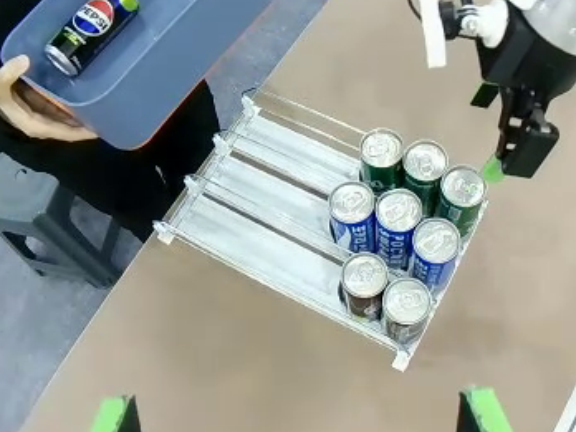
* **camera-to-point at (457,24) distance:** 0.432 metres.
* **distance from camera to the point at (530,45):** 0.416 metres.
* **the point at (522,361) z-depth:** 0.688 metres.
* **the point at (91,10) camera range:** 0.623 metres.
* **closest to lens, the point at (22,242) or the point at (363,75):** The point at (363,75).
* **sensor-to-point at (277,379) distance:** 0.723 metres.
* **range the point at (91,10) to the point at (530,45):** 0.468 metres.
